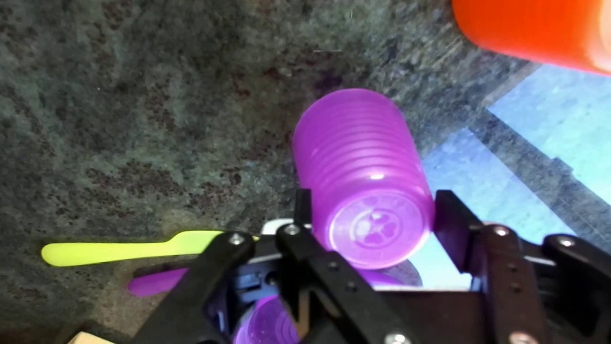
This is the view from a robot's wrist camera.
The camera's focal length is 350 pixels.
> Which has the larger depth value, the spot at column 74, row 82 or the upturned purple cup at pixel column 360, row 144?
The spot at column 74, row 82.
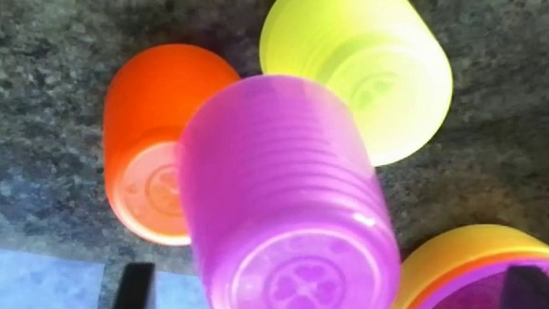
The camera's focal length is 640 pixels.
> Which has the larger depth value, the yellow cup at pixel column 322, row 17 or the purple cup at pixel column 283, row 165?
The yellow cup.
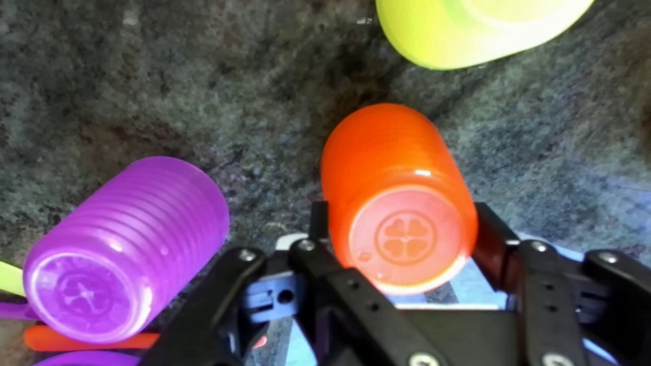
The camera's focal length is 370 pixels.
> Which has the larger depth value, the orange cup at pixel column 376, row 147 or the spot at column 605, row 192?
The spot at column 605, row 192.
